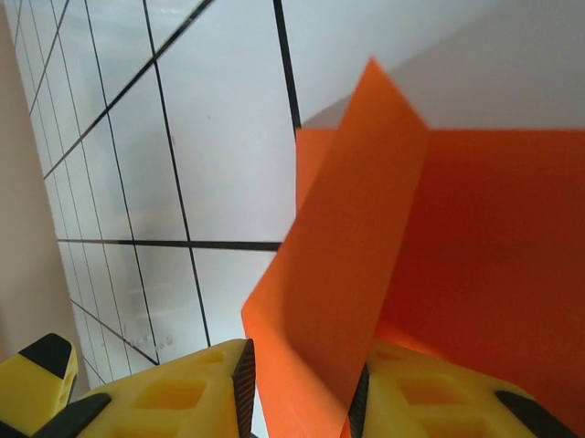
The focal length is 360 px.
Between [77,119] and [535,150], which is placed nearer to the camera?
[535,150]

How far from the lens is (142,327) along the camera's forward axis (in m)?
0.298

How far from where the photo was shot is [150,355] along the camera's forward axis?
0.976 feet

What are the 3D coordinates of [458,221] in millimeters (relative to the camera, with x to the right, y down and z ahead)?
(38, 0, 83)

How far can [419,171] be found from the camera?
3.21 inches

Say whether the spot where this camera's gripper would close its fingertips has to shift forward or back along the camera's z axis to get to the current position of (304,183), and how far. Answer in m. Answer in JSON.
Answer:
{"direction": "forward", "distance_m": 0.026}

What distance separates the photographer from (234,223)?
158mm

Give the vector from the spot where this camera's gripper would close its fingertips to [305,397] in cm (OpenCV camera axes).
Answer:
(0.1, 1.1, 0.0)

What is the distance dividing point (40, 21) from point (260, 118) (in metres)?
0.397

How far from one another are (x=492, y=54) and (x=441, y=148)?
21 mm

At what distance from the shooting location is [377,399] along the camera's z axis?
0.202ft

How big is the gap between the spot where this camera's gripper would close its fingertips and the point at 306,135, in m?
0.066

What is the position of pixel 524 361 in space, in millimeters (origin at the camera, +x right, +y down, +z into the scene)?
(50, 30, 77)

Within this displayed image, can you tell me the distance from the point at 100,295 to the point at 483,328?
1.383 feet

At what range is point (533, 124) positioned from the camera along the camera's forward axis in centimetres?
6.9

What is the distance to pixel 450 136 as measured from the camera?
0.081 m

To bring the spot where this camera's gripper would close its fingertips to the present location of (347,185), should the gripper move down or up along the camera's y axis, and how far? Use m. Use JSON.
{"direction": "up", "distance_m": 0.043}

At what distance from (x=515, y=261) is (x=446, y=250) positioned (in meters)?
0.015

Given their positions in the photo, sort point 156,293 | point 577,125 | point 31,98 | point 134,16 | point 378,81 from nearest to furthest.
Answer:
1. point 577,125
2. point 378,81
3. point 134,16
4. point 156,293
5. point 31,98

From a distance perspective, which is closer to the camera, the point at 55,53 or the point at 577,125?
the point at 577,125

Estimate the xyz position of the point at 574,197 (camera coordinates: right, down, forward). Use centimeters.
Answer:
(5.2, -0.5, 6.5)

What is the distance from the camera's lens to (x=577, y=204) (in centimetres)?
6.5

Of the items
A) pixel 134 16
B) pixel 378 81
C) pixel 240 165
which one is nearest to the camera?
pixel 378 81

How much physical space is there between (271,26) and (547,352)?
4.63 inches

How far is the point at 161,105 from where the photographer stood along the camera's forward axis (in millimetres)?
192

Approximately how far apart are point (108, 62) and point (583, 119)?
267 millimetres

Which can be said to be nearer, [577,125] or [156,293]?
[577,125]
